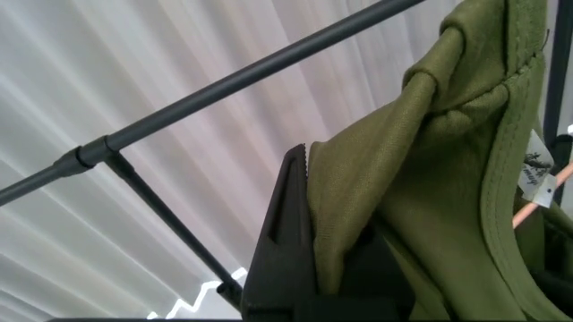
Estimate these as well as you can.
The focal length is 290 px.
> How far do you reckon the spot at pixel (373, 96) is from the spot at pixel (276, 108)?
[a] 184 millimeters [b] 88 millimeters [c] 384 millimeters
[c]
> So how far away from us is the spot at pixel (373, 96) in this picture?
[a] 357 millimeters [b] 1129 millimeters [c] 201 millimeters [d] 635 millimeters
[b]
> Roughly how far is the spot at pixel (27, 236) from the spot at pixel (333, 131) in the actual scene?
[a] 592 millimeters [b] 1334 millimeters [c] 889 millimeters [d] 395 millimeters
[b]
> From where the camera stands, is the spot at pixel (152, 283) or the spot at pixel (309, 86) closer?
[a] the spot at pixel (152, 283) [b] the spot at pixel (309, 86)
[b]
> Estimate the real-world distance between the spot at pixel (187, 258) and the spot at pixel (152, 283).
[a] 343 millimeters [b] 233 millimeters [c] 158 millimeters [d] 506 millimeters
[b]
